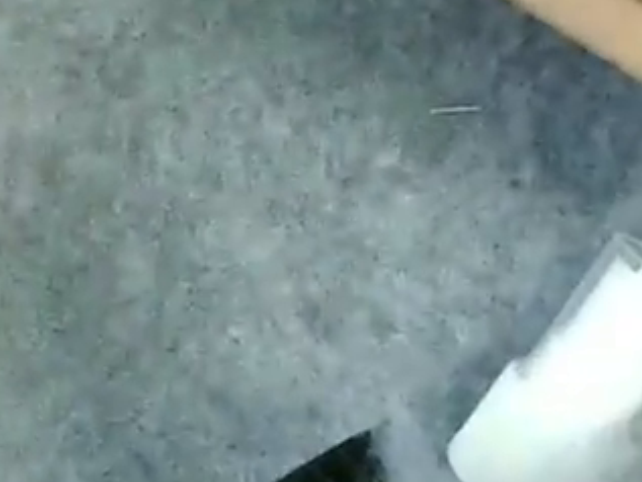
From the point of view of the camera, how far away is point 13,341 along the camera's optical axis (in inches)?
7.21

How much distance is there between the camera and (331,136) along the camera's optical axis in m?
0.149

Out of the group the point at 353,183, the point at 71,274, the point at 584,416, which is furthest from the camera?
the point at 71,274

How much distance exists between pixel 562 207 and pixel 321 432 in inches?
2.28

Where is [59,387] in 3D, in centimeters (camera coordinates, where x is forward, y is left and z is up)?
(18.1, 5.0, -2.8)

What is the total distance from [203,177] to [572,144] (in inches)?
2.46

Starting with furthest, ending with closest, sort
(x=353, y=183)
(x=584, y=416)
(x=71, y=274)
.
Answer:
1. (x=71, y=274)
2. (x=353, y=183)
3. (x=584, y=416)

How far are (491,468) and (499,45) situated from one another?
0.205ft

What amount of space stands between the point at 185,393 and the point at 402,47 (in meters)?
0.074

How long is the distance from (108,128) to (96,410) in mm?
53

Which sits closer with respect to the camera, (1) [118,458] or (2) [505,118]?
(2) [505,118]

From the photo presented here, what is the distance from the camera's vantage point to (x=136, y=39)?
161 millimetres

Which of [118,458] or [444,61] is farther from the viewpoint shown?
[118,458]

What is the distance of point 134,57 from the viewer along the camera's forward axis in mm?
161

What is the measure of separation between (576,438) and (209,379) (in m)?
0.070

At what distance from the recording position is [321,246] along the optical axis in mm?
153

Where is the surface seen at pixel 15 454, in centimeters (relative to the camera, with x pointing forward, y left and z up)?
(18.8, 6.1, -4.3)

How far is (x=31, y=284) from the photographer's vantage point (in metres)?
0.179

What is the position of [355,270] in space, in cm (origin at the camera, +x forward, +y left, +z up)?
(15.1, -0.6, -0.5)

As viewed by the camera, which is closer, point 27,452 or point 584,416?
point 584,416

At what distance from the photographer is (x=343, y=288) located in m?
0.153

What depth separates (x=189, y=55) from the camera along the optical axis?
0.515 ft

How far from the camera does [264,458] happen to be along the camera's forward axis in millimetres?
165
